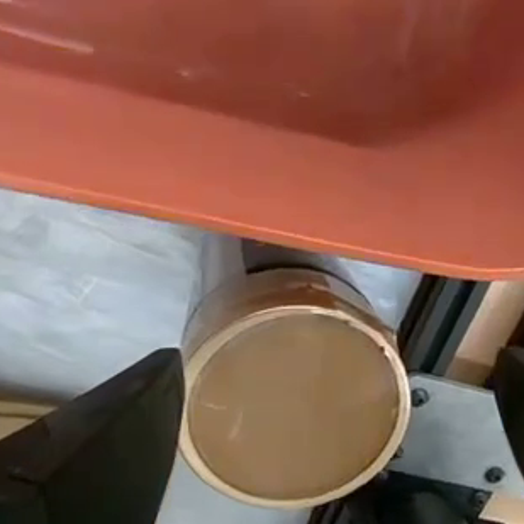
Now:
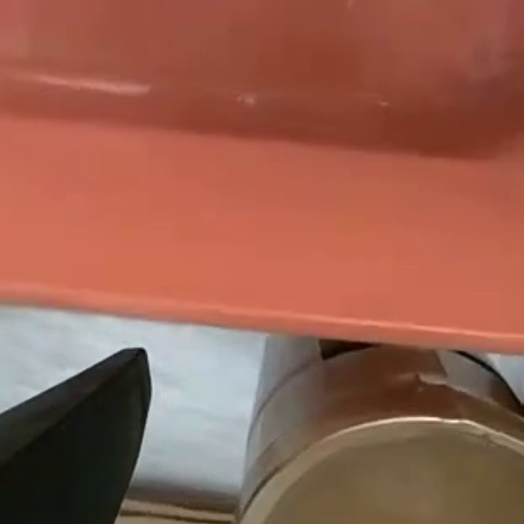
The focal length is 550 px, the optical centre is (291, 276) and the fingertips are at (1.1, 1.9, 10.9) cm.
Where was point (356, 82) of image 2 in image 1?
[282, 73]
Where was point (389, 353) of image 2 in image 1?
[291, 272]
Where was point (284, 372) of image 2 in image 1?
[217, 281]
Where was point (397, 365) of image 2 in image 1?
[297, 278]
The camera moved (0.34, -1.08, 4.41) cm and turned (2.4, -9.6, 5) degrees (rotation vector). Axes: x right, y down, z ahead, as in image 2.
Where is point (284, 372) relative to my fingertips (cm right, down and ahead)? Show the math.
Match in image 1: (217, 281)
Lens distortion: small
Corrected for the turn = (217, 281) rotated by (-2.4, 9.6, -5) degrees = (311, 306)
Parallax in y = 306 - 372 = -66 px
Pixels from centre = 306 - 276 = 30 px
Depth = (focal length * move down - pixels from centre * move ahead) / parallax = (550 * (-1.08) - 30 * 4.41) / (-66) = (-594 - 132.3) / (-66) = -726.3 / (-66) = 11.0 cm
Right of the camera = (x - centre x) * depth / focal length = (284 - 291) * 11.0 / 550 = -0.1 cm
Down from the camera = (y - centre y) * depth / focal length = (372 - 276) * 11.0 / 550 = 1.9 cm
From the fingertips = (right, down, depth) - fingertips = (-0.1, 1.9, 11.0) - (1.1, 1.9, 10.9) = (-1.2, 0.0, 0.1) cm
Between the fingers? yes
